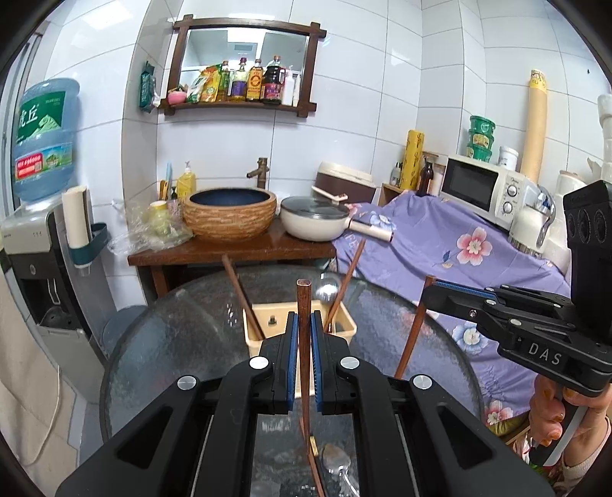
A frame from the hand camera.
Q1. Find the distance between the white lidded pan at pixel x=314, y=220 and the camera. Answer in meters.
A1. Roughly 0.836 m

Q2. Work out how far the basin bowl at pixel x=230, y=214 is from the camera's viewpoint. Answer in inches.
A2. Roughly 29.5 in

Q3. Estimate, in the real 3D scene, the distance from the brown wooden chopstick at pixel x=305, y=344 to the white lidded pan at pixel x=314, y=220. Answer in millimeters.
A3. Roughly 739 mm

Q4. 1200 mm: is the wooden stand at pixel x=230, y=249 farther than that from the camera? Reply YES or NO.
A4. NO

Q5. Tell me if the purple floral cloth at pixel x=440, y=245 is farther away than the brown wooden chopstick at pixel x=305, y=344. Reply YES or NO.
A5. YES

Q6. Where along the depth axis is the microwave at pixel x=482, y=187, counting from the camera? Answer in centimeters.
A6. Roughly 78.6 cm

